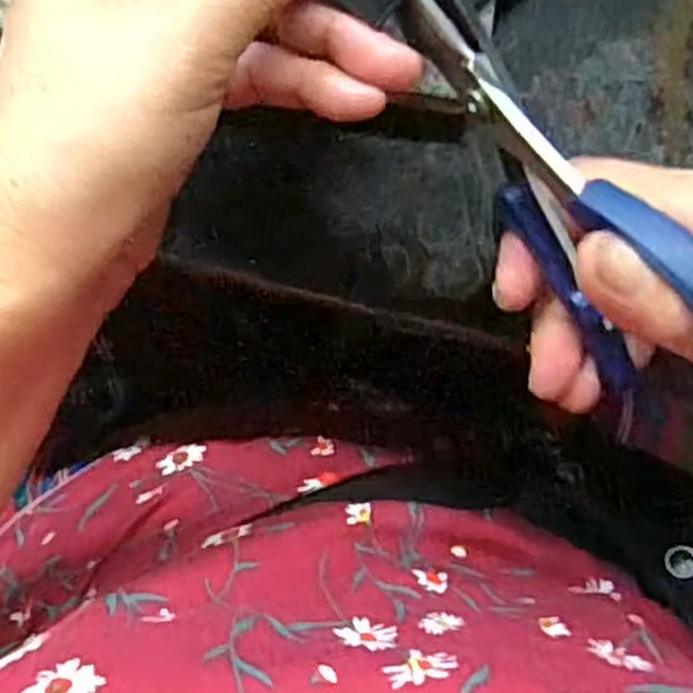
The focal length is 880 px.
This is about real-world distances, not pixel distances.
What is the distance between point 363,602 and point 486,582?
5.2 centimetres

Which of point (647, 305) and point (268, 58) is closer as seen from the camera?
point (647, 305)

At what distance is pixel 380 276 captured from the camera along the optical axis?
0.300m

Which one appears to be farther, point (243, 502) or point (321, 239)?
point (243, 502)

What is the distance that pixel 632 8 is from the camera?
31.4 cm

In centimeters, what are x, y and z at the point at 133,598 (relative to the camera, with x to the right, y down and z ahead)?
(-6.5, 7.6, 26.6)

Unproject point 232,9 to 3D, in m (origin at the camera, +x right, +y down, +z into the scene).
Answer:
(-0.026, -0.076, 0.192)

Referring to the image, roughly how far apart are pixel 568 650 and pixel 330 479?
11.1cm

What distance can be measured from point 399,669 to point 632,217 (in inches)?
5.25

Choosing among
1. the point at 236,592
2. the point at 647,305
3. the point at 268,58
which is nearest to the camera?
the point at 647,305

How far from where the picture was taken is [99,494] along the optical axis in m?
0.373

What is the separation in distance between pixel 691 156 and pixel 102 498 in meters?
0.265

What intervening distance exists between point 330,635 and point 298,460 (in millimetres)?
109

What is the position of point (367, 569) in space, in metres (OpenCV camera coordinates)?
(0.006, 0.074, 0.302)

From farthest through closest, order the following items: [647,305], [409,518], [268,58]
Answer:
[409,518], [268,58], [647,305]

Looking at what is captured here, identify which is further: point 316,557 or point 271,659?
point 316,557

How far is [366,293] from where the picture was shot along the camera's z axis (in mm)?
300

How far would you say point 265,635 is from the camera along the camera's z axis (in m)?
0.256

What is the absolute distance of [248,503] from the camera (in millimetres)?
345

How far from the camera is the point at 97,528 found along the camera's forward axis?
35.2 cm

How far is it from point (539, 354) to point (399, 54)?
105 mm

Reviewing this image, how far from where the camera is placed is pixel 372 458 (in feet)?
1.202

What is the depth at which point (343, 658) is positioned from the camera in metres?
0.248
